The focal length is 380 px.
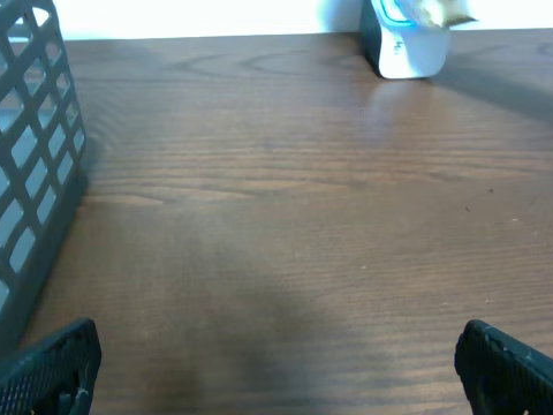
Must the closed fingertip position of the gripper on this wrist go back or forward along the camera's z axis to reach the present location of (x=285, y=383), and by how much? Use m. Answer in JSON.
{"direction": "forward", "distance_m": 0.119}

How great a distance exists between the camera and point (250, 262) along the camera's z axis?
27.1 centimetres

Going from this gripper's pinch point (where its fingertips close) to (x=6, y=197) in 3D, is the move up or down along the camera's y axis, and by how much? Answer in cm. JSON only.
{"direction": "up", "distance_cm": 3.9}

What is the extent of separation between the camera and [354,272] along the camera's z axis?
0.878 feet

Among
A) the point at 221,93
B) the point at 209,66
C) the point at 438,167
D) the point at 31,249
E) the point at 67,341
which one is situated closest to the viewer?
the point at 67,341

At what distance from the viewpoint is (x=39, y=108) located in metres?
0.24

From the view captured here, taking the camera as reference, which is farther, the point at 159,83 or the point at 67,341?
the point at 159,83

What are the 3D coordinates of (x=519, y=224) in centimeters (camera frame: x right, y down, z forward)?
(19.9, 1.4, 30.5)

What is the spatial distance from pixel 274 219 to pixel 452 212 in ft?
0.49

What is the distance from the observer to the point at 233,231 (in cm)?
29.1

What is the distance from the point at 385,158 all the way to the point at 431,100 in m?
0.13

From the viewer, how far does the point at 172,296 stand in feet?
0.82

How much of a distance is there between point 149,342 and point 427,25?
425mm

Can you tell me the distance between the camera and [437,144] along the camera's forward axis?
377 millimetres

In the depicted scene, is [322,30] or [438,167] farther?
[322,30]

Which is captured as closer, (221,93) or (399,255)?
(399,255)

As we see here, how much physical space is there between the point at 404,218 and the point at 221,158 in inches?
6.77

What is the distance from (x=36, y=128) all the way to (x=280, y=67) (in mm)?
333

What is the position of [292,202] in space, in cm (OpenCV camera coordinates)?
(1.3, -0.4, 31.5)

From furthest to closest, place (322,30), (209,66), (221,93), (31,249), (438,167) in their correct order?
1. (322,30)
2. (209,66)
3. (221,93)
4. (438,167)
5. (31,249)

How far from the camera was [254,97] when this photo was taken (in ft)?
1.40

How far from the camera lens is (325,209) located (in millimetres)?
311

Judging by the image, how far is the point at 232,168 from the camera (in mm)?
342

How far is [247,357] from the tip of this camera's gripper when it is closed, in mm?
141

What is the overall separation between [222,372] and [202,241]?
100 millimetres

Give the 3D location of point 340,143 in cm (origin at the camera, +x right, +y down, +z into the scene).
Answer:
(6.4, -6.4, 37.4)

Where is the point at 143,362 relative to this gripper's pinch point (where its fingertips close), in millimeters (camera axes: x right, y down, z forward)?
(-77, 57, 123)
